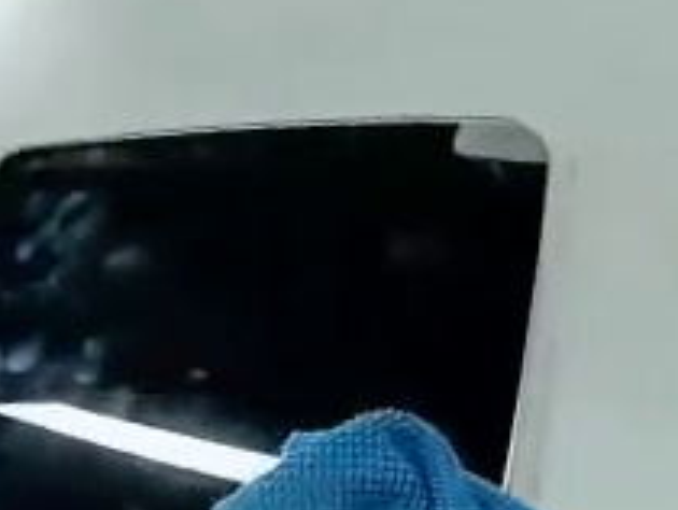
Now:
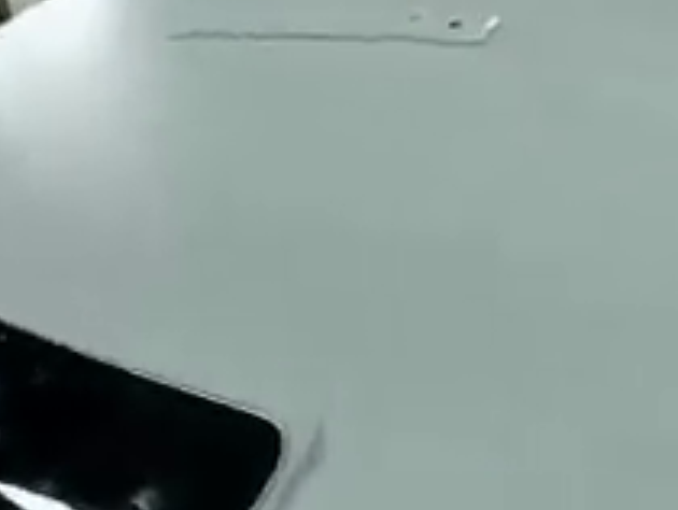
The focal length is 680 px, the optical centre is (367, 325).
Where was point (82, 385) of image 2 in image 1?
[227, 160]
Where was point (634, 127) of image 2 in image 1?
out of view
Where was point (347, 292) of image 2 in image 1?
out of view
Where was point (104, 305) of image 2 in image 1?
[207, 83]
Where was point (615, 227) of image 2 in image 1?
out of view
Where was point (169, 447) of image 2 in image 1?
[386, 182]
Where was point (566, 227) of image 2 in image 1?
out of view
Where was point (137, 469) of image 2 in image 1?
[355, 218]
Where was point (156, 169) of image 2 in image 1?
out of view
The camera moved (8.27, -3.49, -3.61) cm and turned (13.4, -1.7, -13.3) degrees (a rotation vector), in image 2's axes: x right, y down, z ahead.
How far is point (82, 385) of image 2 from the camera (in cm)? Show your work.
Match in image 1: (227, 160)
Lens distortion: too large to triangulate
Estimated depth ≈ 25.2 cm
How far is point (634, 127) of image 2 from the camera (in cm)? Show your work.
Match in image 1: out of view, so can't triangulate
Estimated depth ≈ 33.4 cm
